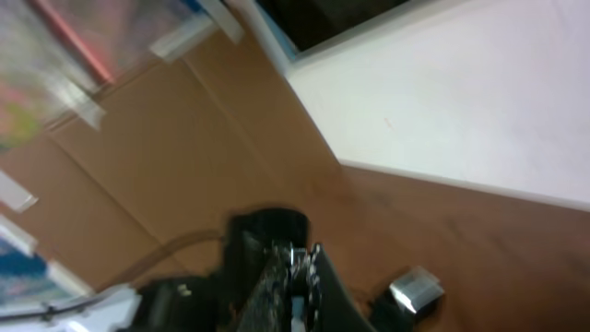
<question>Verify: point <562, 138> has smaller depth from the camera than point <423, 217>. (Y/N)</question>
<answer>Y</answer>
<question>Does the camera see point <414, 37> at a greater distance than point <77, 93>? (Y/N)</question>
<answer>N</answer>
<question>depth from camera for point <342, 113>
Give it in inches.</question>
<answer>About 33.5in</answer>
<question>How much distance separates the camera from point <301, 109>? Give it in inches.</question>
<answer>About 39.9in</answer>
